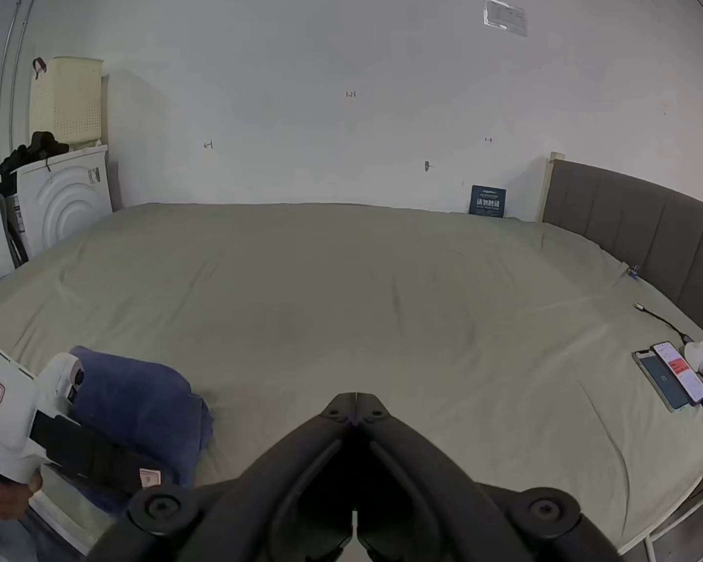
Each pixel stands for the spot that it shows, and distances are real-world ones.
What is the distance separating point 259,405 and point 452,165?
1154 mm

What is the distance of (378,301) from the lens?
44.9 cm

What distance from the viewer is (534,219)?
1.147 meters

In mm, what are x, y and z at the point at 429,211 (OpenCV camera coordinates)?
(309, -277, 1060)

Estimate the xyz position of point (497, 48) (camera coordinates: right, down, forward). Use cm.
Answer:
(62.4, -100.4, 80.4)

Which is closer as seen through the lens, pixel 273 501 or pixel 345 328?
pixel 273 501

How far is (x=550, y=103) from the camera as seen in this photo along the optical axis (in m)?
0.887

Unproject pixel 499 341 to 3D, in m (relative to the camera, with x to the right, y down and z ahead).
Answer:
(0.217, 0.090, 0.366)

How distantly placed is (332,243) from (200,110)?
0.976m

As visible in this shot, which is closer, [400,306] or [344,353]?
[344,353]

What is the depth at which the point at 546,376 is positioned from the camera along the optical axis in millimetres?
300

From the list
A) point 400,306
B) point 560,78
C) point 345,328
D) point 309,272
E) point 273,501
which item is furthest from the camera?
point 560,78

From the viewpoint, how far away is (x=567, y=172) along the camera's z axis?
87.2 centimetres

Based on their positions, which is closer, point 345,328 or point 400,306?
point 345,328

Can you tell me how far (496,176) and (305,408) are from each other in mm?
1226

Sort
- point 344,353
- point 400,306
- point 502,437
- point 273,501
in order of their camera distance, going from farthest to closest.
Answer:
1. point 400,306
2. point 344,353
3. point 502,437
4. point 273,501

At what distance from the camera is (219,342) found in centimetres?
34.3

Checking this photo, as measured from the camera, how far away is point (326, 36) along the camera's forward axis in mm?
840

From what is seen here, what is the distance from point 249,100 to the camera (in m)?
0.971

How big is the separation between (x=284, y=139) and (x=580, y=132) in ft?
4.659

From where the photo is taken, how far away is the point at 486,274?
55.1cm

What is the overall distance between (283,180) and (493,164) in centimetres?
93.4

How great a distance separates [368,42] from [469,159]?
2.151 feet
